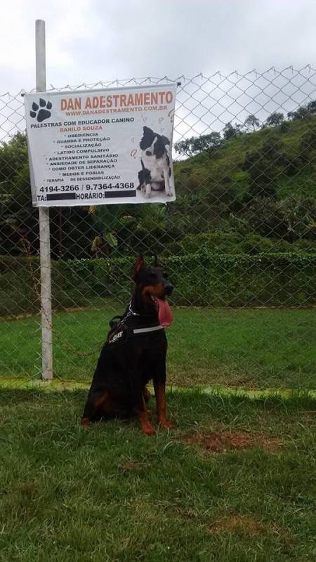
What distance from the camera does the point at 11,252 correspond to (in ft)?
53.7

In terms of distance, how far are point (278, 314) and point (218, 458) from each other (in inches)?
314

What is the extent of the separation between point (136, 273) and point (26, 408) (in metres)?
1.29

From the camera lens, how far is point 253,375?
4.54 m

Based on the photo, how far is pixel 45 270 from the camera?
150 inches

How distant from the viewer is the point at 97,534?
1823mm

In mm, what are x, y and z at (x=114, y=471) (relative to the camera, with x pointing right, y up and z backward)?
(-221, -956, -2404)

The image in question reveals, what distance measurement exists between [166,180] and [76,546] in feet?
7.87

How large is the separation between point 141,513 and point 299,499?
27.8 inches

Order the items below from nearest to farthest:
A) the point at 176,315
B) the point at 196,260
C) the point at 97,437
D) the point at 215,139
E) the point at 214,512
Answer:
the point at 214,512 → the point at 97,437 → the point at 215,139 → the point at 176,315 → the point at 196,260

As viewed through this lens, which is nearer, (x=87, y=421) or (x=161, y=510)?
(x=161, y=510)

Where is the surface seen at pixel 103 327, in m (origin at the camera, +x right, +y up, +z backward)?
(-0.99, -0.85, -8.69)

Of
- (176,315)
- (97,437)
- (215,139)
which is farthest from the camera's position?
(176,315)

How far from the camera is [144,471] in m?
2.40

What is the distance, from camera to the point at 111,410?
3.11 meters

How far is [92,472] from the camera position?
237cm

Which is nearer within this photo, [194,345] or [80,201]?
[80,201]

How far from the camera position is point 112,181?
11.6ft

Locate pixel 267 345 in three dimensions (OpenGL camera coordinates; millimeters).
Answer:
(1505, -880, -6543)

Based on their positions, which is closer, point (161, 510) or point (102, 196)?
point (161, 510)

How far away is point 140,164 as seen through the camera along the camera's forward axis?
3.46 meters

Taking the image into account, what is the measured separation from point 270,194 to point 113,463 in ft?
39.2

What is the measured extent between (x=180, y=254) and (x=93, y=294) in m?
5.17
